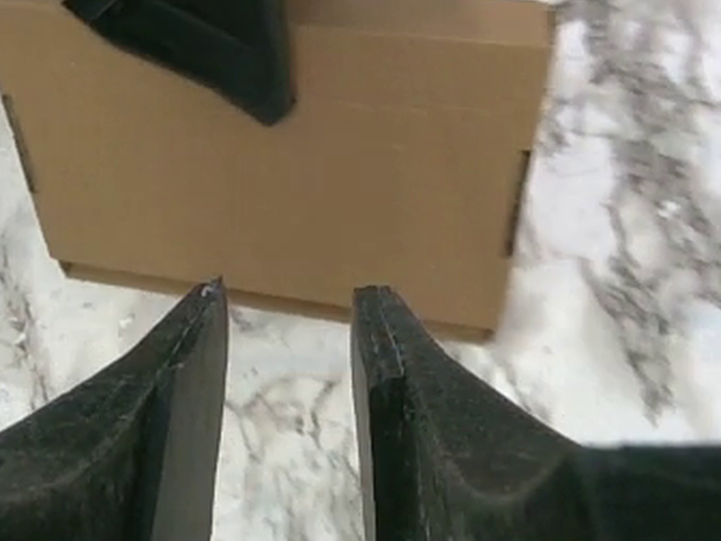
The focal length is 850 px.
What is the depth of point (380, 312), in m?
0.127
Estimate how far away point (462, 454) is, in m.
0.075
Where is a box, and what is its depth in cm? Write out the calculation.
Position in the image: (389, 181)
Endpoints: (13, 126), (526, 171)
Apparent span = sqrt((526 - 13)^2 + (171 - 126)^2) = 515 px
True span: about 19.7 cm
Depth = focal length * true span / apparent span = 850 * 19.7 / 515 = 32.5 cm
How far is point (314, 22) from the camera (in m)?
0.283
